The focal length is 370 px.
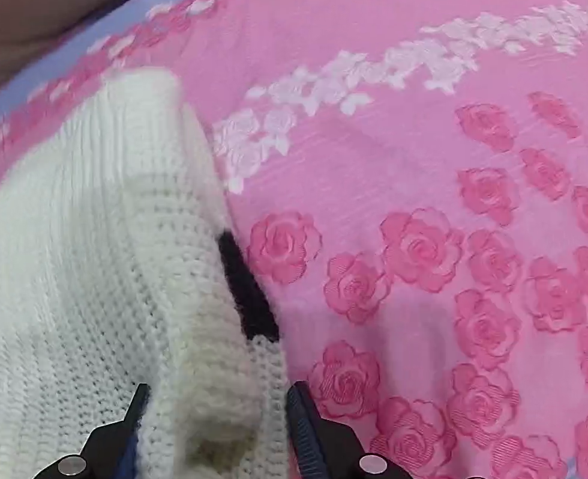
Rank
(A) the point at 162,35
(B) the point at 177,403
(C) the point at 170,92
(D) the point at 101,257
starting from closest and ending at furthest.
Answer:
(B) the point at 177,403 < (D) the point at 101,257 < (C) the point at 170,92 < (A) the point at 162,35

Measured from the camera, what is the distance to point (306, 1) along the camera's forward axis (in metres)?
0.296

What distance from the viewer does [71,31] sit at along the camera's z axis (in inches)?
19.80

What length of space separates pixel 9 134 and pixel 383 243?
46.8 cm

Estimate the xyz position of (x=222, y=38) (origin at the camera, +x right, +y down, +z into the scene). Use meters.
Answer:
(-0.053, -0.180, 0.294)

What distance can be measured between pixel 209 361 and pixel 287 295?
2.50 inches

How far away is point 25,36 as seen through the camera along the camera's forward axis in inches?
18.30

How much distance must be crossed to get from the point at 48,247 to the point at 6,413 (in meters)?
0.082

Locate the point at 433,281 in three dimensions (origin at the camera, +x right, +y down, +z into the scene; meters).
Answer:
(0.058, 0.015, 0.147)

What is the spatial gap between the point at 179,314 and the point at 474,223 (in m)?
0.131

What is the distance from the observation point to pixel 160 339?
10.8cm

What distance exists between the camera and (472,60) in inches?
8.32

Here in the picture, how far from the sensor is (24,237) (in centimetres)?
16.4

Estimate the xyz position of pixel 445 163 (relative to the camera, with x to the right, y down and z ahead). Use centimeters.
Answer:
(7.7, -4.0, 17.5)

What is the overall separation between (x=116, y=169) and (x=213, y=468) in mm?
126

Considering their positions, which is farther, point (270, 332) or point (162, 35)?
point (162, 35)

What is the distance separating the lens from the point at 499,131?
17.8 centimetres

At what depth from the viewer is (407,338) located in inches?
5.45

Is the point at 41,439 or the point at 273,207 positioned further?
the point at 273,207

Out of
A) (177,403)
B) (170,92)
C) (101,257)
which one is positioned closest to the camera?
(177,403)

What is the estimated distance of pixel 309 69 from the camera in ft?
0.777

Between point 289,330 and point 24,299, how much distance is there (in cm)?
12.6

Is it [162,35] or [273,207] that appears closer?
[273,207]
